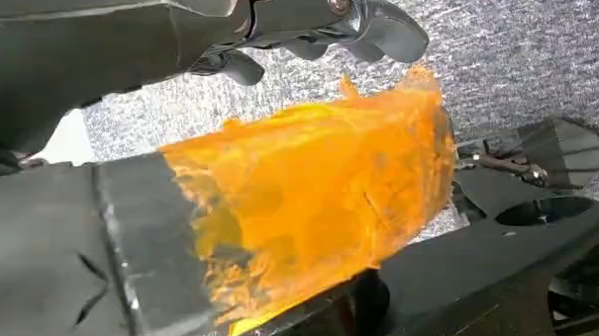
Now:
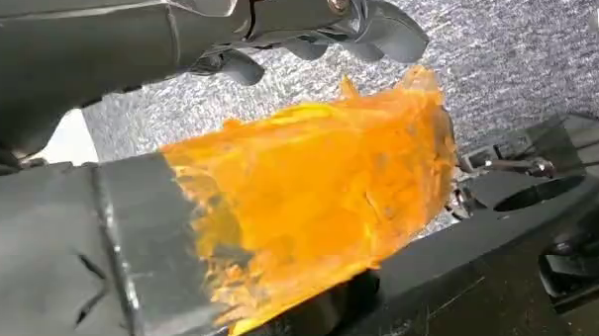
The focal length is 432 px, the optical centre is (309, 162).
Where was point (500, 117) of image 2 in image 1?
[494, 111]
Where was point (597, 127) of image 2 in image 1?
[587, 136]
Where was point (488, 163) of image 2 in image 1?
[476, 157]
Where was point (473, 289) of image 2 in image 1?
[487, 315]
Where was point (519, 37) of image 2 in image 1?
[526, 33]
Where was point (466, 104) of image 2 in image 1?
[462, 94]
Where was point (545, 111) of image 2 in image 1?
[538, 112]
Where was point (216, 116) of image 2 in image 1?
hidden
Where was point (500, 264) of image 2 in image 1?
[514, 291]
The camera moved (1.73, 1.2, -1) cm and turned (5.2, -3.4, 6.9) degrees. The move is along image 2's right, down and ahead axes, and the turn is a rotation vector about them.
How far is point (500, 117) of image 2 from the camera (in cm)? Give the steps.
In image 1: (494, 111)
Lens distortion: small
With the camera's turn undone = (494, 111) rotated by (-5.2, 3.4, -6.9) degrees = (518, 126)
Disparity in x = 518 − 500 = 18 px
Pixels from centre = 518 − 309 = 209 px
Depth = (focal length × move right − pixels from centre × move ahead) ÷ disparity = (432 × 1.73 − 209 × (-1)) ÷ 18 = (747.36 − (-209)) ÷ 18 = 956.36 ÷ 18 = 53.1 cm
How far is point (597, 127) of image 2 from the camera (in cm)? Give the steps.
In image 1: (587, 136)
Lens distortion: small
With the camera's turn undone = (587, 136) rotated by (-5.2, 3.4, -6.9) degrees = (620, 139)
Disparity in x = 620 − 597 = 23 px
Pixels from centre = 620 − 309 = 311 px
Depth = (focal length × move right − pixels from centre × move ahead) ÷ disparity = (432 × 1.73 − 311 × (-1)) ÷ 23 = (747.36 − (-311)) ÷ 23 = 1058.36 ÷ 23 = 46.0 cm
